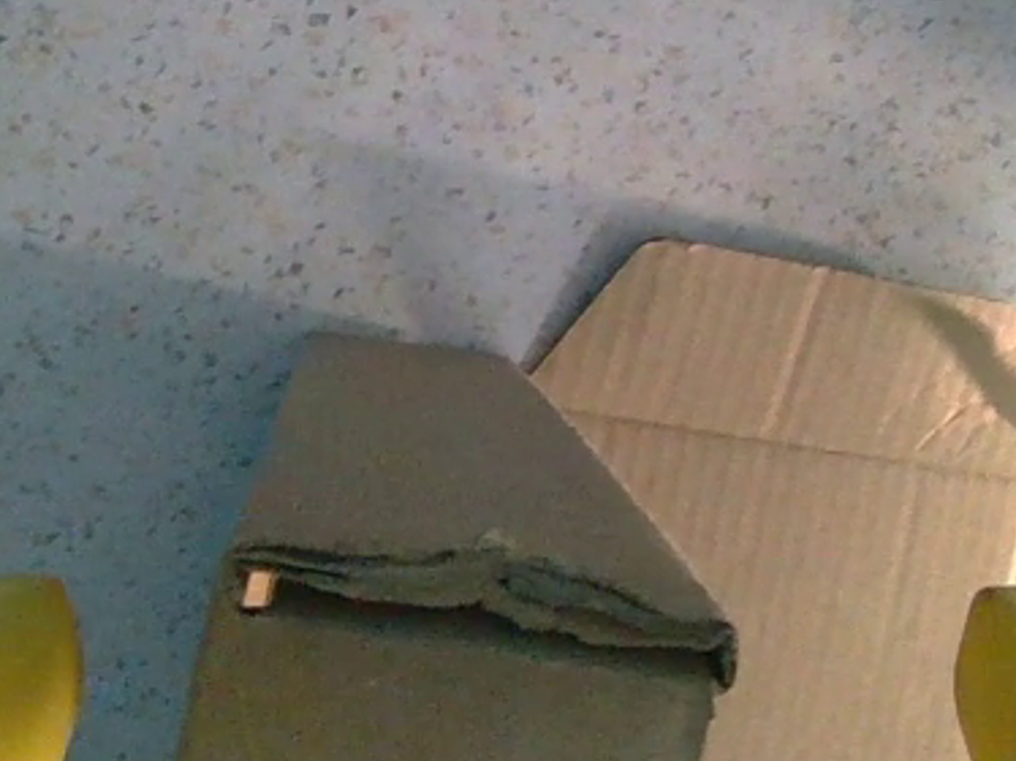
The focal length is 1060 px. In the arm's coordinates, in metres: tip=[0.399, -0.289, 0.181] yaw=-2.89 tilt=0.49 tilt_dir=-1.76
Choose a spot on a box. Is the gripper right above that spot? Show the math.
Box: at (821, 430)
Where the gripper would land: (467, 557)
Offset right in the picture ≈ 0.120 m
Offset up in the picture ≈ -0.019 m (as if seen from straight overhead; perspective puts the point's pixel above the landing spot)
Picture right, in the arm's axes = (cos(yaw), sin(yaw)) = (cos(-2.89), sin(-2.89)) = (-0.969, -0.249)
Picture up, in the arm's axes = (-sin(yaw), cos(yaw)) = (0.249, -0.969)
Move = offset right × picture right + offset up × picture up = 0.120 × (-0.969, -0.249) + (-0.019) × (0.249, -0.969) = (-0.121, -0.011) m
Target = tip + move = (0.399, -0.289) + (-0.121, -0.011) = (0.278, -0.300) m
Length of the move = √((-0.121)² + (-0.011)²) = 0.121 m
Lined up (within 0.02 m)? 0.121 ≥ 0.02, so no
